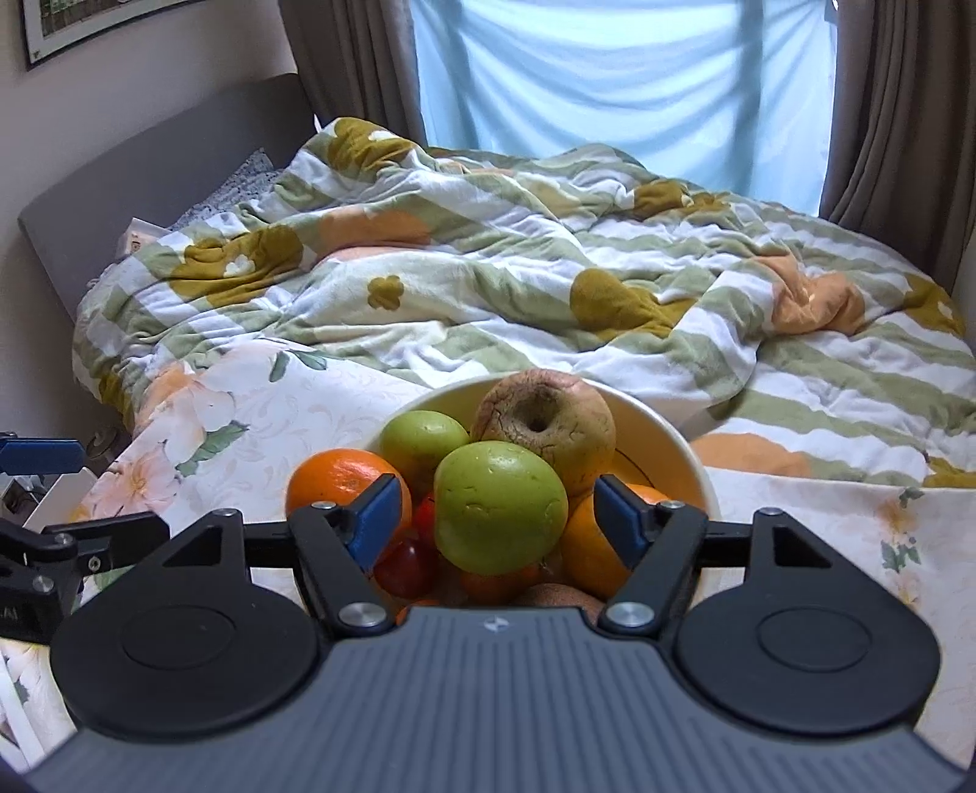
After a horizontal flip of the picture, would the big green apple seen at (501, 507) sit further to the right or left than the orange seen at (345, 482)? Left.
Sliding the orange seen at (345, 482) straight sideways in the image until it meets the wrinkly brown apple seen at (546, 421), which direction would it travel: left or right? Right.
